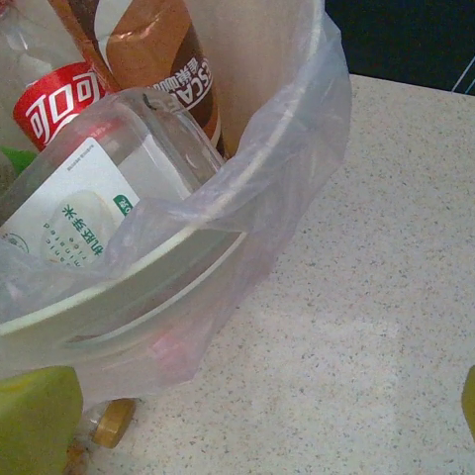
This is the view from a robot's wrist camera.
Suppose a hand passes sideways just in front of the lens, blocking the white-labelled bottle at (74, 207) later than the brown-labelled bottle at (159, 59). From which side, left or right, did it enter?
right
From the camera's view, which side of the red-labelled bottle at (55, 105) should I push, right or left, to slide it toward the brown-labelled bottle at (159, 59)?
left
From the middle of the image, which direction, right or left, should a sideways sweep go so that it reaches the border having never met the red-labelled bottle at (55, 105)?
right
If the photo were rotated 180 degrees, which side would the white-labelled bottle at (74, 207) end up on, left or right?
right
